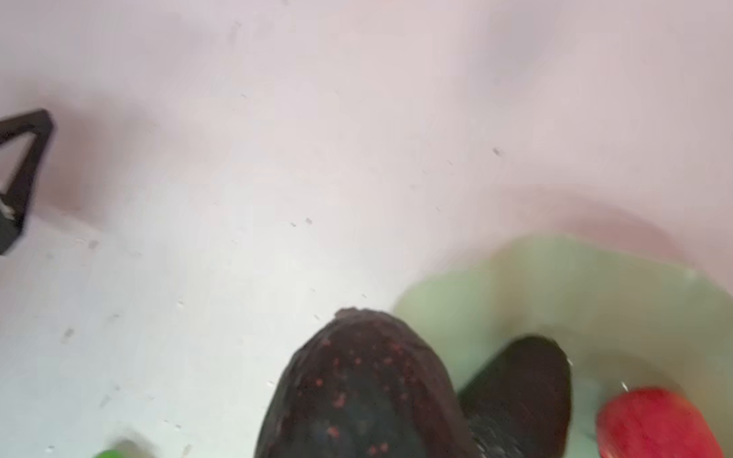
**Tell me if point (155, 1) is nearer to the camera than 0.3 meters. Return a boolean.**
False

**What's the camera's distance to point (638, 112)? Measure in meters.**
0.314 meters.

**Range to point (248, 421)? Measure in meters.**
0.283 meters.

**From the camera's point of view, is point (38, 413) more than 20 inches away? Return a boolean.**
False

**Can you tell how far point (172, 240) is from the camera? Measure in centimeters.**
33.9 centimeters.

